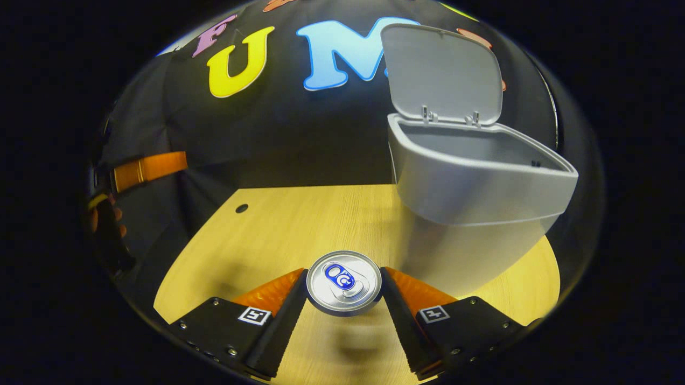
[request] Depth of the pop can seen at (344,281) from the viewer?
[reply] 4.6 inches
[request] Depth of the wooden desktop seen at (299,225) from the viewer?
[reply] 17.7 inches
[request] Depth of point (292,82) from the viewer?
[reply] 14.0 inches
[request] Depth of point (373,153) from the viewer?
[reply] 18.8 inches
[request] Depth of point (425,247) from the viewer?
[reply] 5.4 inches
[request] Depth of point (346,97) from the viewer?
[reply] 14.7 inches
